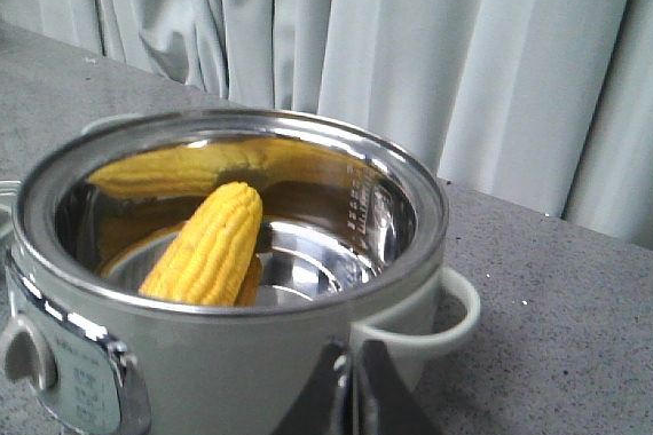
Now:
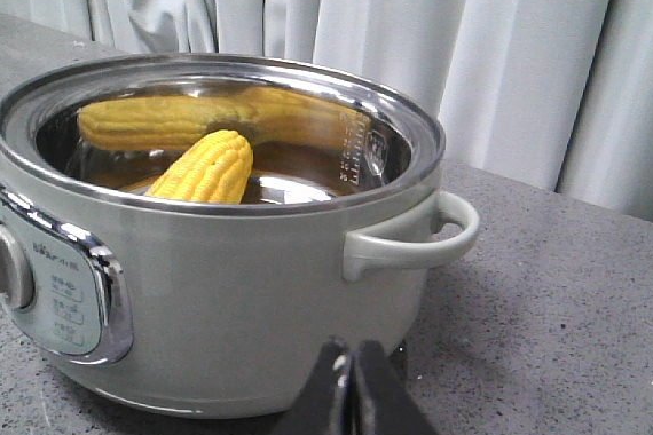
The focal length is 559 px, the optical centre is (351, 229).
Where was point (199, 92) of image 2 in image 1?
[211, 143]
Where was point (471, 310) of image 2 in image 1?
[476, 356]
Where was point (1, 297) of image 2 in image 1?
[27, 379]
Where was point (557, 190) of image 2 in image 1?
[564, 216]
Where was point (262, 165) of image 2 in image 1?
[272, 209]
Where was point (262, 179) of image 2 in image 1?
[273, 223]
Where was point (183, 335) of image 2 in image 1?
[198, 420]
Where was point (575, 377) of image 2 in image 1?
[576, 428]
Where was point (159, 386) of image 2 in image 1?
out of view
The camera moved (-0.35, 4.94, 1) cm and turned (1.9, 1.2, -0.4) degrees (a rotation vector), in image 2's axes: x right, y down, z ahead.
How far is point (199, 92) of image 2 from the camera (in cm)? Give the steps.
Match in image 1: (211, 143)
Lens distortion: small
Without the rotation = (211, 143) rotated by (-1.9, -1.2, 0.4) degrees = (200, 160)
Disparity in y = 160 − 92 = 68 px
Pixels from centre = 160 − 229 = -69 px
Depth = (focal length × move down − pixels from centre × move ahead) / disparity = (559 × 4.94 − (-69) × 1) / 68 = (2761.46 − (-69)) / 68 = 2830.46 / 68 = 41.6 cm
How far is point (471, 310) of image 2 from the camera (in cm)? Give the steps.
Match in image 1: (476, 356)
Lens distortion: small
Without the rotation = (476, 356) rotated by (-1.9, -1.2, 0.4) degrees = (464, 376)
Disparity in y = 376 − 310 = 66 px
Pixels from centre = 376 − 229 = 147 px
Depth = (focal length × move down − pixels from centre × move ahead) / disparity = (559 × 4.94 − 147 × 1) / 66 = (2761.46 − 147) / 66 = 2614.46 / 66 = 39.6 cm
